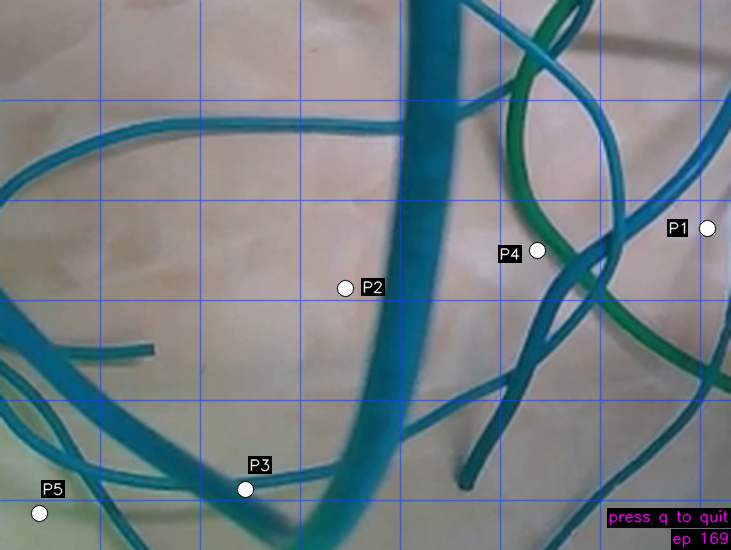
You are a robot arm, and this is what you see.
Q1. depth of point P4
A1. about 19.3 cm

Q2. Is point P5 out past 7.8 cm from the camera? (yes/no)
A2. yes

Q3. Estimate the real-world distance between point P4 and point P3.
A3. about 6.6 cm

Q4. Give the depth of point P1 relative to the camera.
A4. about 20.6 cm

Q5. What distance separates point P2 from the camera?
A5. about 18.0 cm

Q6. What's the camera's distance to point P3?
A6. about 17.9 cm

